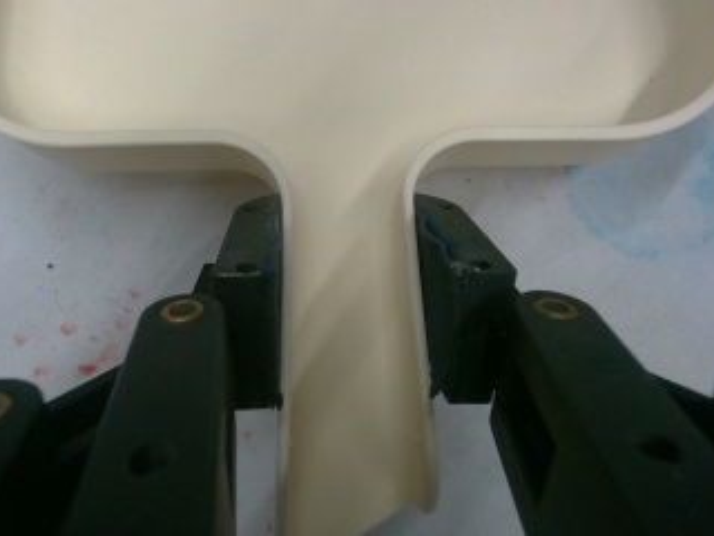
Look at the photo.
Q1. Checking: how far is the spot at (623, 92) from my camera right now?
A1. It's about 0.115 metres away.

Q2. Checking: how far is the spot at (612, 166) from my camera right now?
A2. It's about 0.132 metres away.

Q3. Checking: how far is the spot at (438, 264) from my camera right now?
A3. It's about 0.082 metres away.

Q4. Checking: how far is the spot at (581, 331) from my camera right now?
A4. It's about 0.068 metres away.

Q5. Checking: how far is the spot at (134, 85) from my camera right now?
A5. It's about 0.109 metres away.

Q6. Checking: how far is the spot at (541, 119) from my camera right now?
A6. It's about 0.114 metres away.

